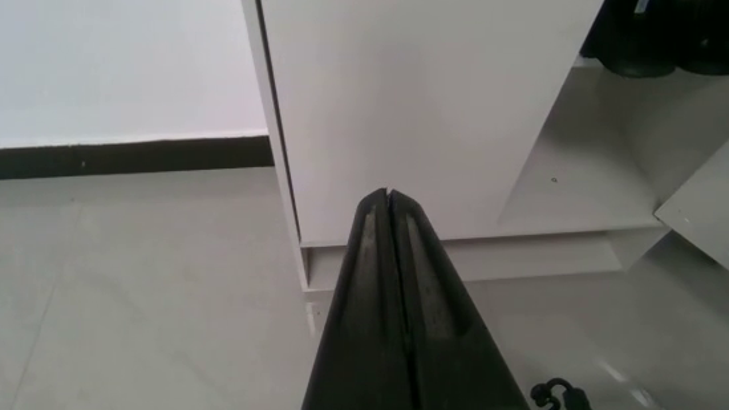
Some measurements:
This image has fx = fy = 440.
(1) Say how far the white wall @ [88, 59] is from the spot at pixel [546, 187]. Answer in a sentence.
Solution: The vector from the white wall @ [88, 59] to the spot at pixel [546, 187] has a length of 571 millimeters.
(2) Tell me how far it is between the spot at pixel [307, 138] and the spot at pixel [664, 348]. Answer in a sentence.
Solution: The spot at pixel [307, 138] and the spot at pixel [664, 348] sit about 525 millimeters from each other.
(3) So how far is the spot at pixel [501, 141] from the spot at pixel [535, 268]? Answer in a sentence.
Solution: The vector from the spot at pixel [501, 141] to the spot at pixel [535, 268] has a length of 296 millimeters.
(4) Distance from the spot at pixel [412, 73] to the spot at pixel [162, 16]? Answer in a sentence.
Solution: The distance separating the spot at pixel [162, 16] and the spot at pixel [412, 73] is roughly 346 millimeters.
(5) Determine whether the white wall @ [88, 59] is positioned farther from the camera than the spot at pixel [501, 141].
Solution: Yes.
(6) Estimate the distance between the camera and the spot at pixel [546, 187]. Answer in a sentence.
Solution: Relative to the camera, the spot at pixel [546, 187] sits at a depth of 517 millimeters.
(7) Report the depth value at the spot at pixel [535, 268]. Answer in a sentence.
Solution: The depth at the spot at pixel [535, 268] is 602 millimeters.
